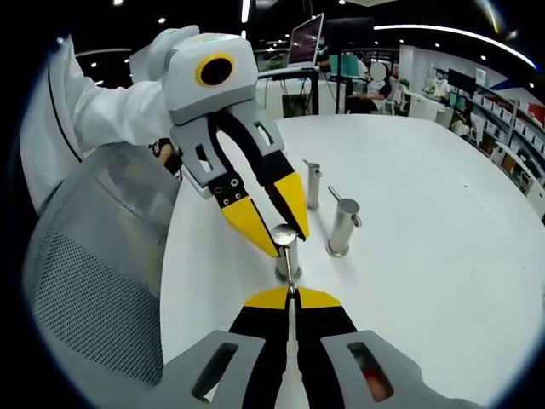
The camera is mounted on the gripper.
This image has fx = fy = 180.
Relative to the camera, the surface at [221, 101] sits at a depth of 12.0 cm.
Ranking the surface at [392, 214] and the surface at [215, 289] by depth, the farther comes out as the surface at [392, 214].
In camera coordinates, the surface at [381, 233] has a depth of 19.9 cm.
In camera coordinates, the surface at [180, 231] has a depth of 22.6 cm.
From the viewpoint of this photo, the surface at [192, 189] is 29.5 cm away.
